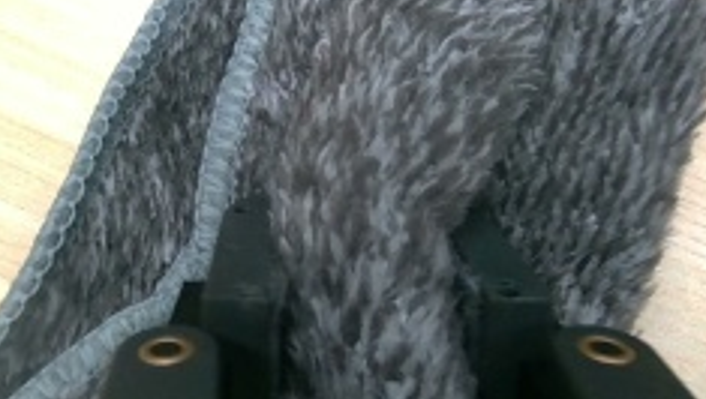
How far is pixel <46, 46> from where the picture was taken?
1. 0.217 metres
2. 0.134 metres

2

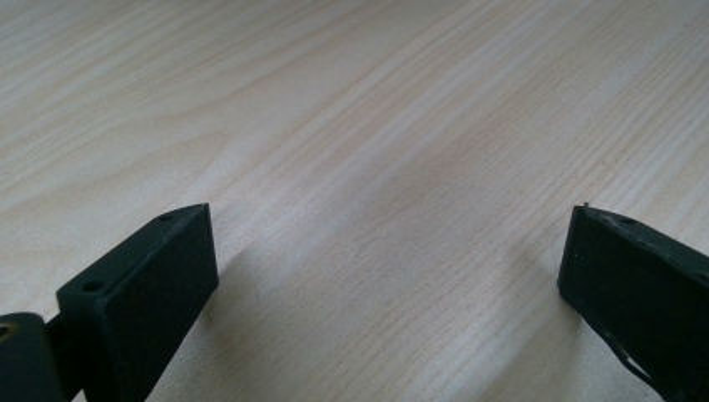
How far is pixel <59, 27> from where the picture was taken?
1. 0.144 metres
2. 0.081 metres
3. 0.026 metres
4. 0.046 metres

1

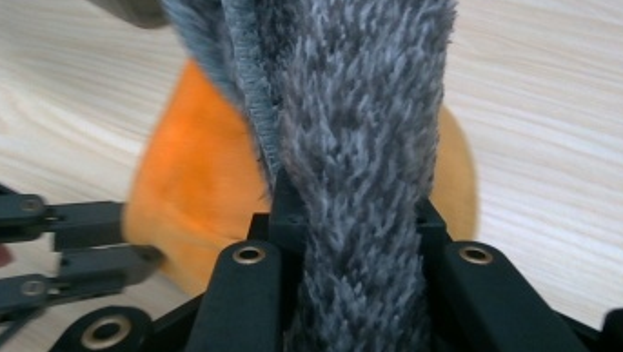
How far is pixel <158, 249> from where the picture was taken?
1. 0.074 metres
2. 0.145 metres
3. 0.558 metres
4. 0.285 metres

2

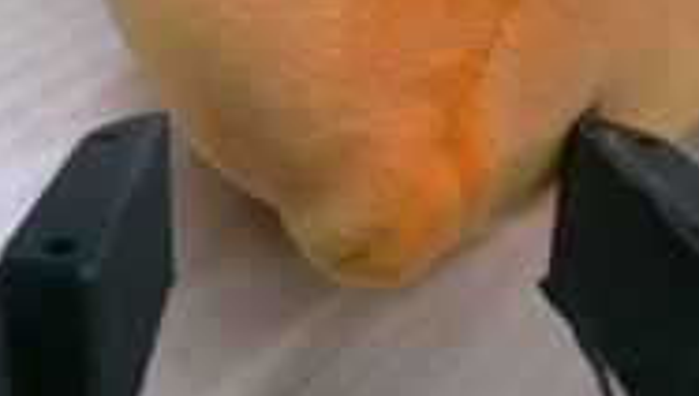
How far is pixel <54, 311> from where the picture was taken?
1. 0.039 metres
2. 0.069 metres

2

